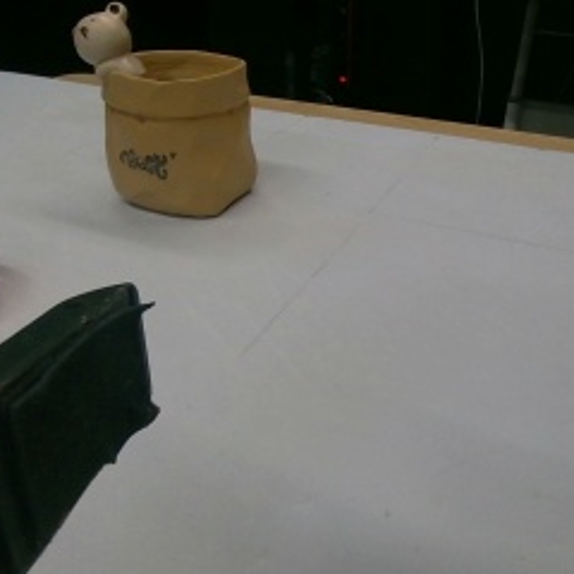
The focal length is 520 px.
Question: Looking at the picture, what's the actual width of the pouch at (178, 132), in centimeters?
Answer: 8cm.

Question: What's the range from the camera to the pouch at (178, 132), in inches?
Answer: 11in.

